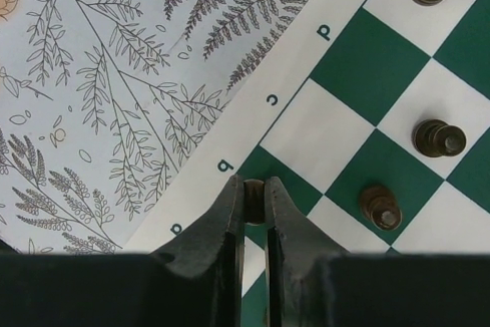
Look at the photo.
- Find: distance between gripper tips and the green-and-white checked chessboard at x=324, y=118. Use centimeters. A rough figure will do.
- 5cm
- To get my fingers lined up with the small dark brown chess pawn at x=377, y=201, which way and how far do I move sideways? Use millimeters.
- right 49mm
